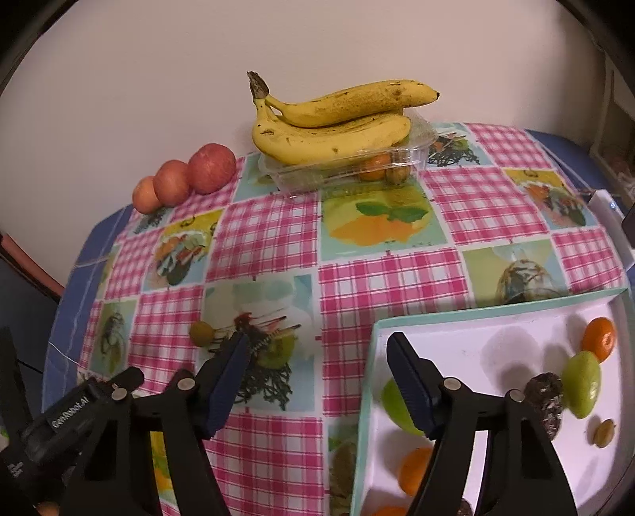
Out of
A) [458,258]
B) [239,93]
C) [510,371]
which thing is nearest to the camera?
[510,371]

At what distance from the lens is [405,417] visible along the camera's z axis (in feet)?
0.38

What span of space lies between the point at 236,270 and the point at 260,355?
9.1cm

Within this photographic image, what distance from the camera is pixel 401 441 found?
0.13 meters

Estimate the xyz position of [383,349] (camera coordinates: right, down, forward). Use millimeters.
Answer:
(49, 56, 166)

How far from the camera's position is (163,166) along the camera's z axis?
314 millimetres

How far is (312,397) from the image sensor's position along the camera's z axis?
6.45 inches

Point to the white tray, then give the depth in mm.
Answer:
(476, 314), 139 mm

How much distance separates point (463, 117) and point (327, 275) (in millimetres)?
357

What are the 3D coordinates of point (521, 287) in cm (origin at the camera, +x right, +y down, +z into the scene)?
(17.5, 1.2, 15.3)

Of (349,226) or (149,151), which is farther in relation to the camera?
(149,151)

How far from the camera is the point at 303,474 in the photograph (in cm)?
13.3

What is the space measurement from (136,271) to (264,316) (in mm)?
243

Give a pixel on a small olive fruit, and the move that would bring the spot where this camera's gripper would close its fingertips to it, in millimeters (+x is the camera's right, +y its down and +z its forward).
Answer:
[201, 334], offset (-103, 18, 65)

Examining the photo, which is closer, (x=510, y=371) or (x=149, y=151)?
(x=510, y=371)

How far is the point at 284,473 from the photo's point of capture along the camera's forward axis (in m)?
0.14

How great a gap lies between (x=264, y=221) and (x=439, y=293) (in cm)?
19.4

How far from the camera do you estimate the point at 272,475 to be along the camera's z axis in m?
0.14

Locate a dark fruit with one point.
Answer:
(546, 397)

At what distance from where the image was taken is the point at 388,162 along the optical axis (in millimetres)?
215
